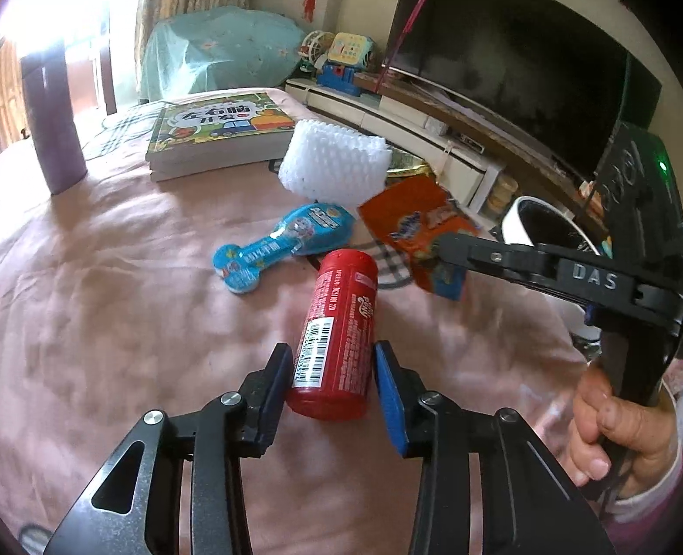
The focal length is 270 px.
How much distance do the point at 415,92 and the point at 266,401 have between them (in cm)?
125.2

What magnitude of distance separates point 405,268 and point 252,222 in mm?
115

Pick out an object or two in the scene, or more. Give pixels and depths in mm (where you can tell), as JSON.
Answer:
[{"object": "blue toothbrush pack", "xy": [278, 243], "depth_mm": 168}, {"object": "white foam net", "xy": [334, 164]}, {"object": "red bottle", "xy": [339, 326], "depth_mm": 115}, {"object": "purple flask", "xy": [51, 125]}, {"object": "white bin", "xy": [539, 221], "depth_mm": 297}, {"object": "pink bedspread", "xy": [125, 321], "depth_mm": 118}]

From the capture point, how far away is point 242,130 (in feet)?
0.725

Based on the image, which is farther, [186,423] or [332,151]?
[332,151]

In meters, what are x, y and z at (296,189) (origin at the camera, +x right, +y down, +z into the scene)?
(-0.033, -0.066, 0.190)

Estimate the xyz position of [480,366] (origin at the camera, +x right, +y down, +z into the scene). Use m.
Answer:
(0.090, 0.057, 0.149)

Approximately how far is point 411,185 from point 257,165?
15.6 centimetres

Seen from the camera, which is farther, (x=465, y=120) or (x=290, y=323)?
(x=465, y=120)

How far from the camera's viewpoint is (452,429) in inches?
2.50

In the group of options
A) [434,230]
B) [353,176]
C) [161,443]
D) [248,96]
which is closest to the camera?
[161,443]

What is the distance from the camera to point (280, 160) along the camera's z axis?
0.247 meters

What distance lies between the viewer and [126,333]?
0.114 m

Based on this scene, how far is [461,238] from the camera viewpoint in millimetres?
145

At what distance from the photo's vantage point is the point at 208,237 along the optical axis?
16.8cm

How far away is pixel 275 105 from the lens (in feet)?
0.944

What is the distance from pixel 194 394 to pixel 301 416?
0.178 ft

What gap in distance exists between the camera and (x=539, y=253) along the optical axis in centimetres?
9.1
